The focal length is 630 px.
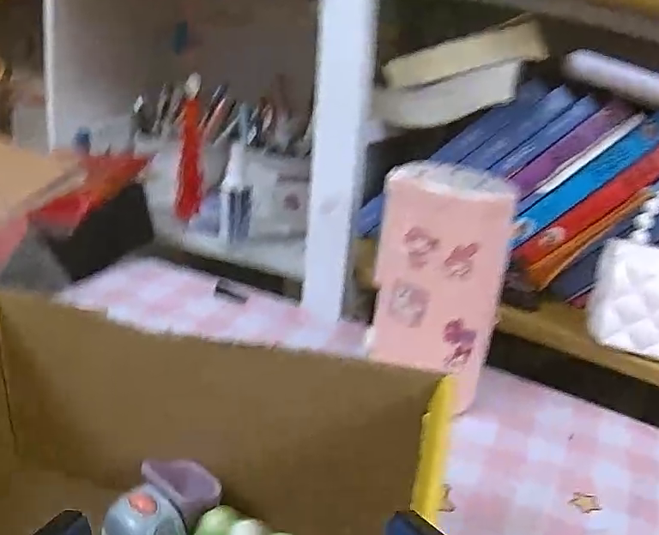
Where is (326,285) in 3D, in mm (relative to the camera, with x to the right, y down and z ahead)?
(-3, 15, 560)

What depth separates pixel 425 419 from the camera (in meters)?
0.260

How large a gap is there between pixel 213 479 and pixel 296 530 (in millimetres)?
50

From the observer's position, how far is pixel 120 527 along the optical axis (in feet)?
0.856

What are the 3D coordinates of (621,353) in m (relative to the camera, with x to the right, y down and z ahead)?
(0.235, 0.060, 0.473)

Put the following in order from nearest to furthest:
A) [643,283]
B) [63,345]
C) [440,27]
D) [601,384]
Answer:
[63,345], [643,283], [601,384], [440,27]

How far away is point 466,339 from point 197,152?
31.7 centimetres

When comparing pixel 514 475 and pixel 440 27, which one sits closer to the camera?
pixel 514 475

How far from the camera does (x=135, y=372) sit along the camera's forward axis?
0.952 ft

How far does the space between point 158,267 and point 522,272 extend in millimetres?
344

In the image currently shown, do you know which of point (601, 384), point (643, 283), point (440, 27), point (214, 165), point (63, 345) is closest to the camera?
point (63, 345)

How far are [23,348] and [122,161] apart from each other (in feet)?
1.337

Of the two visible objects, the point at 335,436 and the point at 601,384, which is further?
the point at 601,384

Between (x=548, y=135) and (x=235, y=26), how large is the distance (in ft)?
1.636

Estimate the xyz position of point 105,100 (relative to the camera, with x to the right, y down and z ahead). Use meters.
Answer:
(-0.285, -0.227, 0.790)

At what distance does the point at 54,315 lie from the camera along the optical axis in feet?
0.955

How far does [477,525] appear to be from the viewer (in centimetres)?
33.7

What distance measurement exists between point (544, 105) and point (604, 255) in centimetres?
13.8

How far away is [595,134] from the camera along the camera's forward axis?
1.661 feet

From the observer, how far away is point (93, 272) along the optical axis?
0.588 m

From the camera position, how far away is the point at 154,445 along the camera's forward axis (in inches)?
11.85

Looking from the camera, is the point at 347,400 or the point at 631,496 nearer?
the point at 347,400

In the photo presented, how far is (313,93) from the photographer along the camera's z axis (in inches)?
31.68
